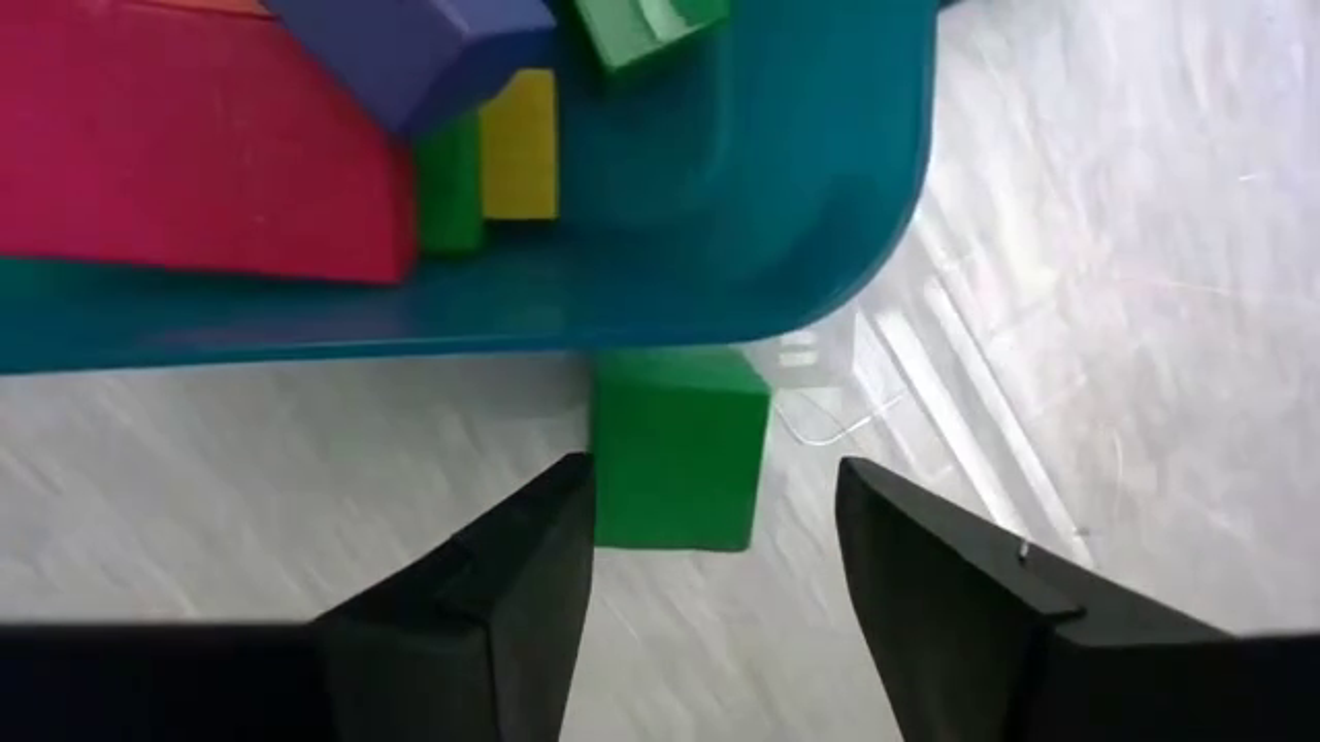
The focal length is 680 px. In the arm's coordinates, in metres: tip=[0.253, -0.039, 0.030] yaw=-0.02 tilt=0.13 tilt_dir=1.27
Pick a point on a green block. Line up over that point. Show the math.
Green block: pixel (681, 400)
Going straight down, the gripper lands at: (715, 465)
Offset right in the image ≈ -0.006 m
Offset up in the image ≈ 0.013 m
Image right, in the arm's axes = (cos(yaw), sin(yaw)) = (cos(-0.02), sin(-0.02)) = (1.000, -0.020)
Image up, in the arm's axes = (-sin(yaw), cos(yaw)) = (0.020, 1.000)
Move = offset right × image right + offset up × image up = -0.006 × (1.000, -0.020) + 0.013 × (0.020, 1.000) = (-0.006, 0.013) m
Goal = tip + move = (0.253, -0.039) + (-0.006, 0.013) = (0.247, -0.026) m
Distance to move = √((-0.006)² + 0.013²) = 0.014 m
Lined up already (within 0.02 m)? 0.014 < 0.02, so yes
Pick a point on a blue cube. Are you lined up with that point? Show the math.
Blue cube: pixel (423, 54)
Going straight down, the gripper lands at: (715, 465)
Offset right in the image ≈ -0.034 m
Offset up in the image ≈ 0.059 m
Image right, in the arm's axes = (cos(yaw), sin(yaw)) = (cos(-0.02), sin(-0.02)) = (1.000, -0.020)
Image up, in the arm's axes = (-sin(yaw), cos(yaw)) = (0.020, 1.000)
Move = offset right × image right + offset up × image up = -0.034 × (1.000, -0.020) + 0.059 × (0.020, 1.000) = (-0.033, 0.060) m
Goal = tip + move = (0.253, -0.039) + (-0.033, 0.060) = (0.220, 0.021) m
Distance to move = √((-0.033)² + 0.060²) = 0.068 m
Lined up (within 0.02 m)? 0.068 ≥ 0.02, so no
